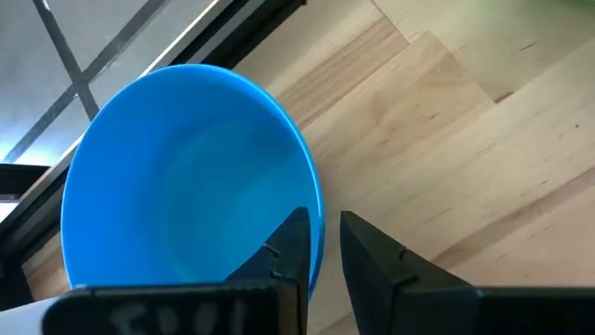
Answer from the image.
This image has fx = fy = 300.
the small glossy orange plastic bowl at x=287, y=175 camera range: Not in this picture.
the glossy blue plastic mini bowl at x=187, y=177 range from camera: 6.3 inches.
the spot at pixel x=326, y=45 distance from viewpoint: 5.7 inches.
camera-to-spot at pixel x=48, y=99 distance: 53.4 inches.
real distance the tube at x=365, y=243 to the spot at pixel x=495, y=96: No tube in view.
